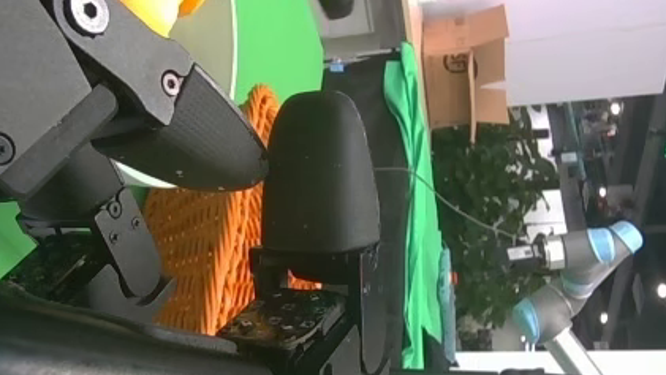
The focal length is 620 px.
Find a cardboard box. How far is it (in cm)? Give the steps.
Pixel: (462, 48)
Edges: (465, 16), (465, 124)
Span in pixels = 124 - 16 = 108 px
Actual span ≈ 44.4 cm
Distance from the camera = focal length · actual span / span in pixels = 620 · 44.4 / 108 = 254.9 cm
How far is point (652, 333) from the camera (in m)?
5.376
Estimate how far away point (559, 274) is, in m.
1.348
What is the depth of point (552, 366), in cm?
193.6
